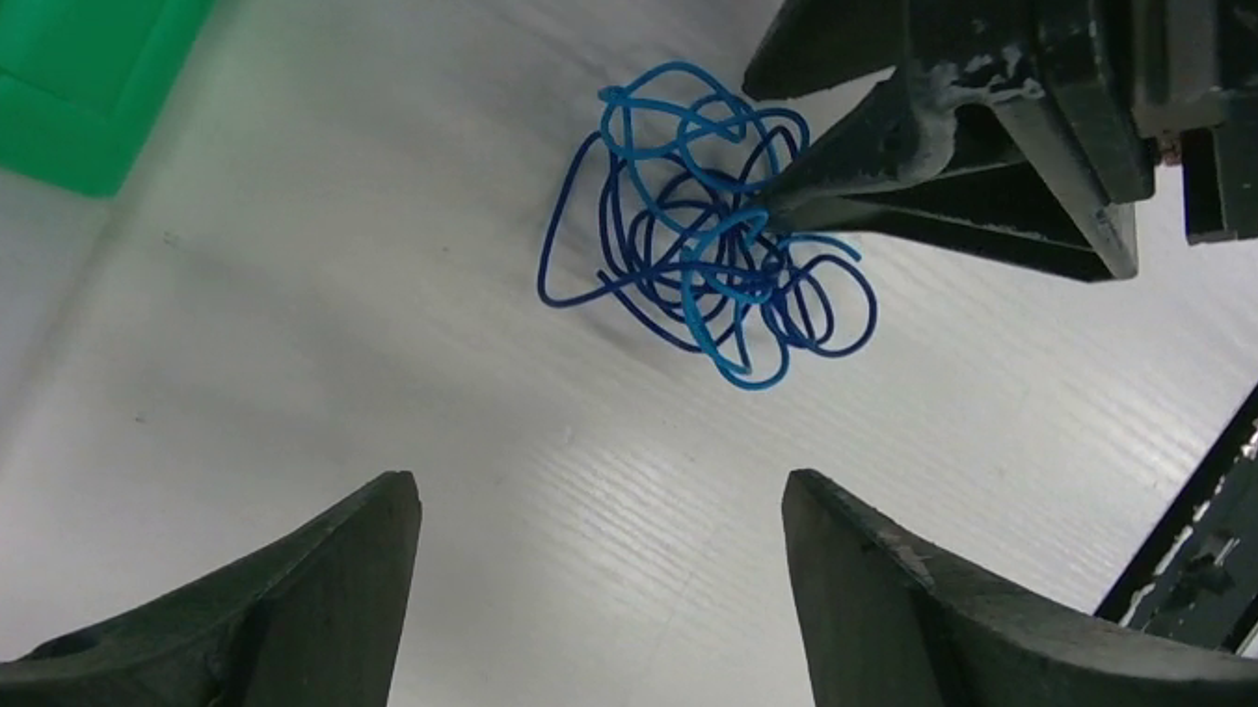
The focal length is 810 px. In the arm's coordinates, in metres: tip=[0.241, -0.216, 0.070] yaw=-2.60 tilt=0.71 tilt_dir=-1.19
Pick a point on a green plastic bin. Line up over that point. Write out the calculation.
Green plastic bin: pixel (8, 53)
Going straight down, the gripper lands at: (568, 415)
Offset right in the image ~ -0.098 m
Offset up in the image ~ 0.076 m
Image right, in the arm's axes = (cos(yaw), sin(yaw)) = (cos(-2.60), sin(-2.60)) = (-0.857, -0.516)
Image up, in the arm's axes = (-sin(yaw), cos(yaw)) = (0.516, -0.857)
Move = offset right * image right + offset up * image up = -0.098 * (-0.857, -0.516) + 0.076 * (0.516, -0.857) = (0.123, -0.015) m
New position = tip + move = (0.241, -0.216) + (0.123, -0.015) = (0.364, -0.231) m
Length of the move = sqrt(0.123**2 + (-0.015)**2) = 0.124 m
Already lined up (within 0.02 m)? 0.124 >= 0.02, so no
